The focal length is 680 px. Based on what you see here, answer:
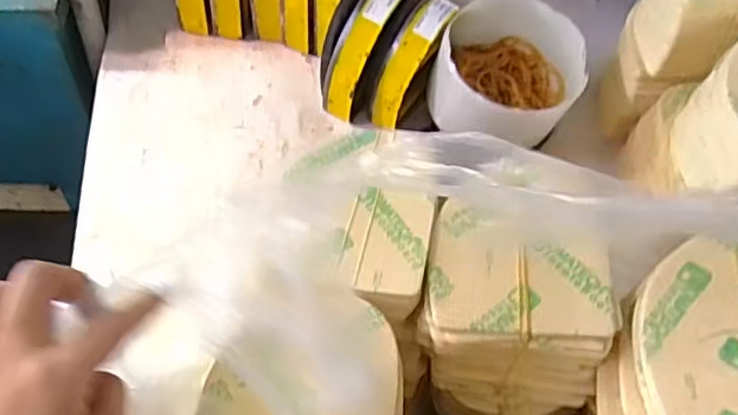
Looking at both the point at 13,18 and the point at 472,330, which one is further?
the point at 13,18

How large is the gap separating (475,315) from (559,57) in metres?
0.314

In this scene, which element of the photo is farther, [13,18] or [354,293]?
[13,18]

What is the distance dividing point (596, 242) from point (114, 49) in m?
0.529

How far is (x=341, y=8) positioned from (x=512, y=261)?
1.029 ft

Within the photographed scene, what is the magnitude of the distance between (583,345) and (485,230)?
86 mm

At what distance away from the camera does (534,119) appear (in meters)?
0.601

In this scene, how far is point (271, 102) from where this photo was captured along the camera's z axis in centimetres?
69.7

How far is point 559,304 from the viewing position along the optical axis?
419 mm

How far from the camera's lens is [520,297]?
16.55 inches

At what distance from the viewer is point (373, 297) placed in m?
0.411

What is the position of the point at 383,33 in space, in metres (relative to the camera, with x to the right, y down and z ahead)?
(0.011, -0.159, 0.637)

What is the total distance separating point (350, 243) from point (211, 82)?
354 mm

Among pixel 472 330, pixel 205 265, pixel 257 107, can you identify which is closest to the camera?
pixel 472 330

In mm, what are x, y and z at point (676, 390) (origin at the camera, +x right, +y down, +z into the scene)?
(163, 99, 399)

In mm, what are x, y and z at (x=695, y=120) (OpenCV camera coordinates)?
(242, -65, 561)

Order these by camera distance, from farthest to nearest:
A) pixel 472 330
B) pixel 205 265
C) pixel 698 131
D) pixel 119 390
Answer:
pixel 205 265
pixel 698 131
pixel 472 330
pixel 119 390

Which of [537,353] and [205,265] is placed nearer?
[537,353]

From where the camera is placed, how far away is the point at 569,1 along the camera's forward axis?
79.7 cm

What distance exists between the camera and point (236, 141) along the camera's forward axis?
66.9 centimetres

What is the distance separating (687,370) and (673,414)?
2.7 centimetres

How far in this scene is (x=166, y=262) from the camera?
0.613 metres

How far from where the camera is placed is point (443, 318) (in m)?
0.411
